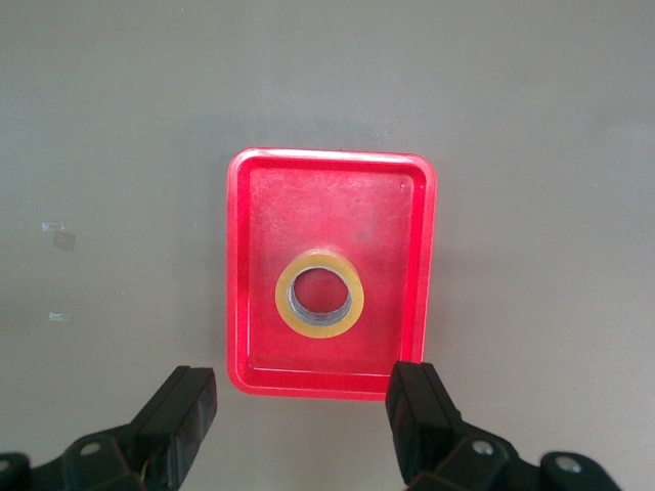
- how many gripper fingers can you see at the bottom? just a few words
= two gripper fingers
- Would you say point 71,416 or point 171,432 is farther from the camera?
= point 71,416
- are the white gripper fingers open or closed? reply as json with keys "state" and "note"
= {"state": "open", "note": "the gripper fingers are black, not white"}
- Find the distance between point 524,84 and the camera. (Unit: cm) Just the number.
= 50.7
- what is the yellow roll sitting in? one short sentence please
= the yellow roll is sitting in a red tray.
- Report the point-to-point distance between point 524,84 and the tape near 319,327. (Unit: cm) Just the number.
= 41.1
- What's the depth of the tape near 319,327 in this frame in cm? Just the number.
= 51.4
